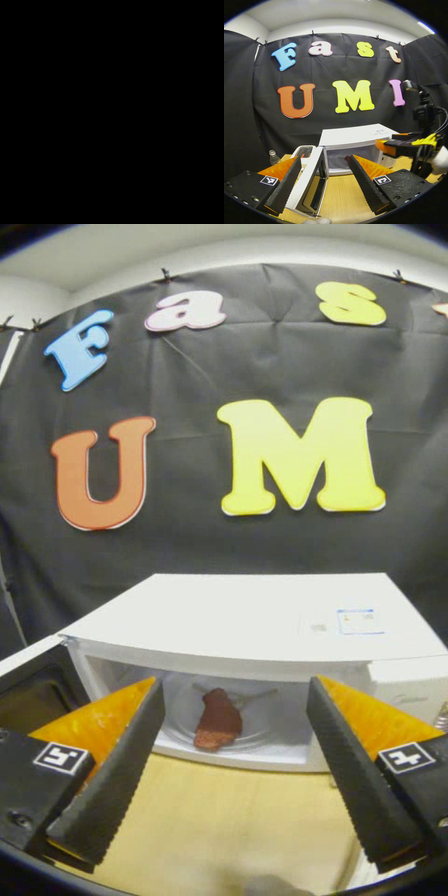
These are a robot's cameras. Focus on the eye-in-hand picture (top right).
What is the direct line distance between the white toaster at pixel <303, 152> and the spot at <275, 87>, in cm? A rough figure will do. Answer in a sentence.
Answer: The vector from the white toaster at pixel <303, 152> to the spot at <275, 87> has a length of 60 centimetres.
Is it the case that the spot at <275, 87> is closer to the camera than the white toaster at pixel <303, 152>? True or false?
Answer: False.
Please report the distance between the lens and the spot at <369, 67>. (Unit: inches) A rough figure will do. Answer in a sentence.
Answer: The distance from the camera to the spot at <369, 67> is 32 inches.
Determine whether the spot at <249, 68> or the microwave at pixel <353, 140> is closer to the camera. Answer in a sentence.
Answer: Of the microwave at pixel <353, 140> and the spot at <249, 68>, the one nearer the lens is the microwave at pixel <353, 140>.
